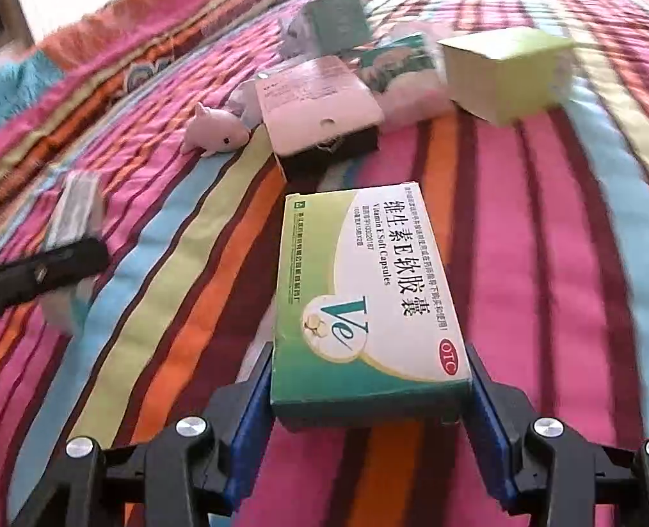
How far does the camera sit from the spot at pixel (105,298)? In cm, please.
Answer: It's 21.0 cm away.
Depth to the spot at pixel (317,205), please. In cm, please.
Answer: That's 14.5 cm.
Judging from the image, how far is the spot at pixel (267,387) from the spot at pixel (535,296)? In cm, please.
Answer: My estimate is 10.7 cm.
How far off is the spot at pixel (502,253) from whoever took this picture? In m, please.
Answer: 0.158 m.
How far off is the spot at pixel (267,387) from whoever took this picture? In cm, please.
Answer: Close to 10.3 cm.
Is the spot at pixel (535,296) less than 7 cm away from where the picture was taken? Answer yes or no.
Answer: No
